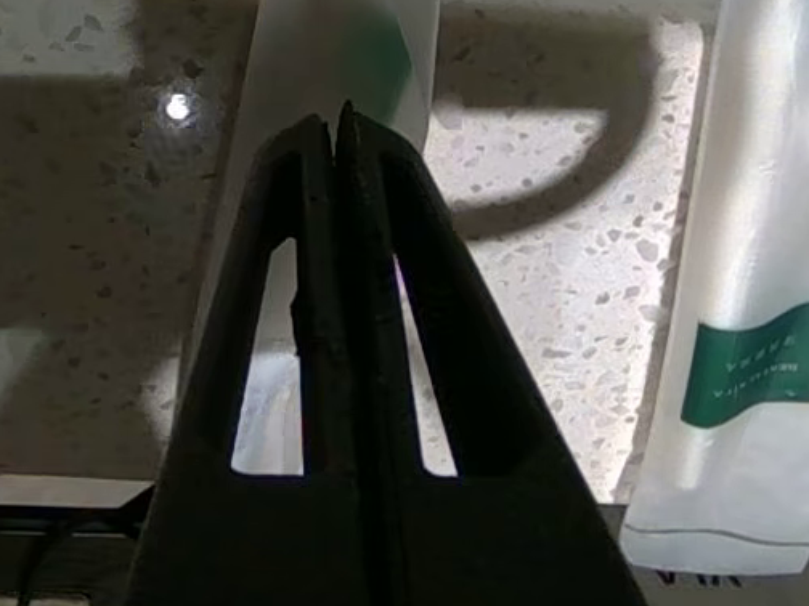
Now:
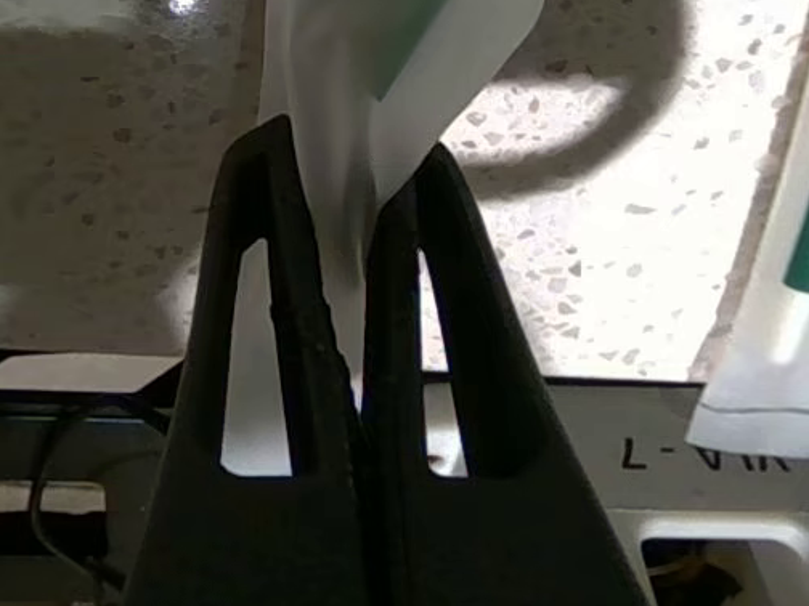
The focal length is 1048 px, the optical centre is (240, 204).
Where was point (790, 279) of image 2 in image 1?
[686, 416]
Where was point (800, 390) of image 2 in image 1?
[709, 513]
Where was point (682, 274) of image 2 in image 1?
[599, 409]
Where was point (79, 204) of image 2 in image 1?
[66, 348]
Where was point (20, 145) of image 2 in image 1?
[16, 299]
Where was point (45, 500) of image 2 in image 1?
out of view
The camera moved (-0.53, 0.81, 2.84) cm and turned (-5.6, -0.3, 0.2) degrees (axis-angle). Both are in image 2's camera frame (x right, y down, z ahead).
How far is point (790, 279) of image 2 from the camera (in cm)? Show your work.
Same point in image 1: (686, 416)
Lens distortion: small
Without the rotation = (686, 416) rotated by (5.6, 0.3, -0.2) degrees = (686, 310)
Shift in x = 686 - 790 = -104 px
Pixels from centre = 686 - 240 = 446 px
Depth = (focal length * move right - pixels from centre * move ahead) / shift = (1048 * (-0.53) - 446 * 2.84) / (-104) = (-555.44 - 1266.64) / (-104) = -1822.08 / (-104) = 17.5 cm
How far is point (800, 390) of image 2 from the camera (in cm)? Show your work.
Same point in image 1: (709, 513)
Lens distortion: small
Without the rotation = (709, 513) rotated by (5.6, 0.3, -0.2) degrees = (705, 403)
Shift in x = 705 - 800 = -95 px
Pixels from centre = 705 - 240 = 465 px
Depth = (focal length * move right - pixels from centre * move ahead) / shift = (1048 * (-0.53) - 465 * 2.84) / (-95) = (-555.44 - 1320.6) / (-95) = -1876.04 / (-95) = 19.7 cm
